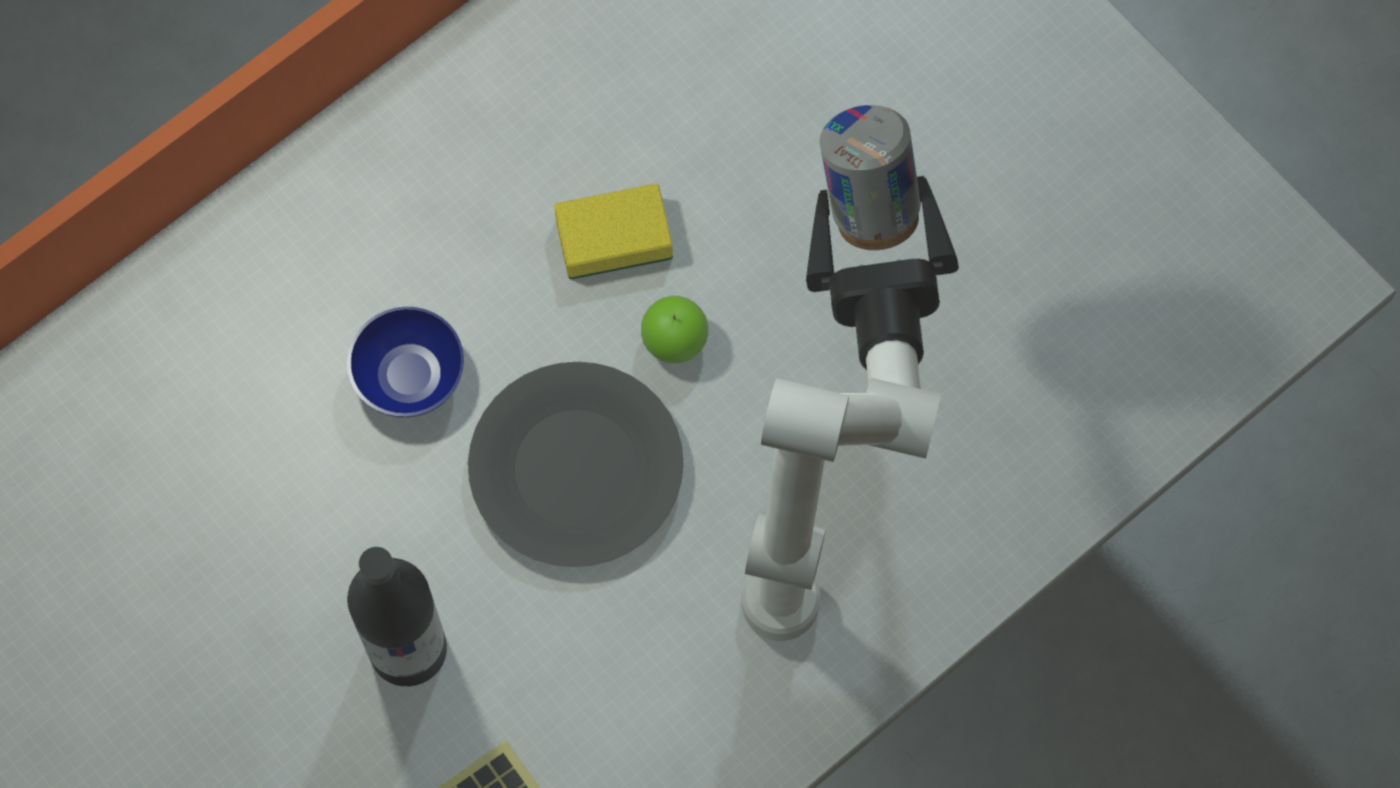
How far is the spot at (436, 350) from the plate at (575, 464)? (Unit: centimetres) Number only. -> 18
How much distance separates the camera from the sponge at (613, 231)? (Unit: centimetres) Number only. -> 298
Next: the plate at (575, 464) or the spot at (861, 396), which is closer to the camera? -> spot at (861, 396)
